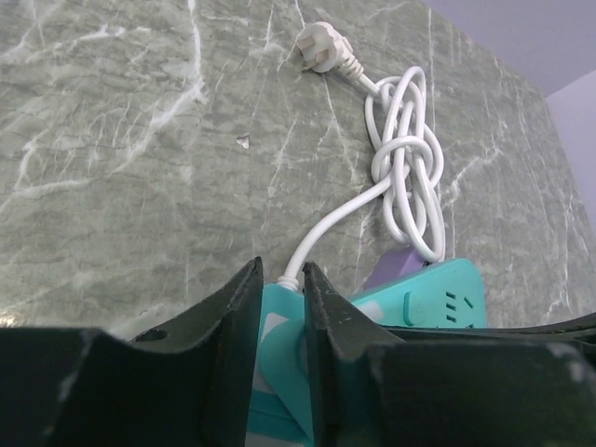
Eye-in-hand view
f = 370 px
Query: Advising a photographer using on-camera flash on two matching objects: which risks being underexposed, the plug or the turquoise power strip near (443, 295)?
Result: the plug
Query: If I tell a helper to swap the plug with the turquoise power strip, in which direction would they carry the plug across the image, right or left?
Result: right
Query: With fake shallow focus locked on the nearest part of the scene, which of the turquoise power strip or the plug would look crisper?
Result: the turquoise power strip
Query: Excluding the object nearer the right edge of the view, which one remains, the turquoise power strip or the plug?
Result: the plug
